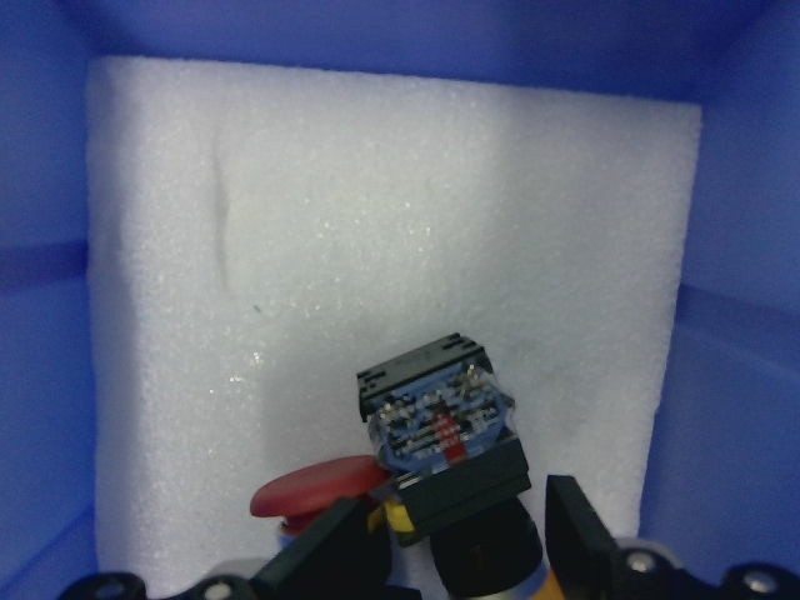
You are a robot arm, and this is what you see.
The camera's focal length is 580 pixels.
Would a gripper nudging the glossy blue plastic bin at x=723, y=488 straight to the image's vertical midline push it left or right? left
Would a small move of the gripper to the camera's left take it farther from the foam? no
